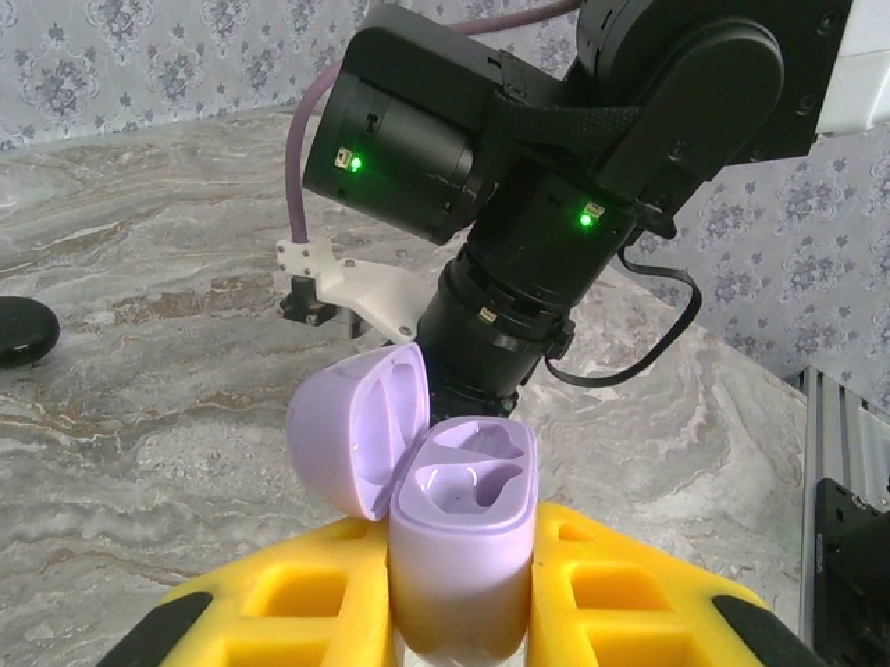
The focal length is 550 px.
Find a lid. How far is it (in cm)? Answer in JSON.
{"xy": [359, 416], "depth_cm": 7.4}
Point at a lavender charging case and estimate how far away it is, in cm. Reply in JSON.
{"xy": [455, 485], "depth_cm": 7.8}
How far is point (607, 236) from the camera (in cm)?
20.4
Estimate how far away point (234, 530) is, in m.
0.299
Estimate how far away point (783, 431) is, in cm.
56.0
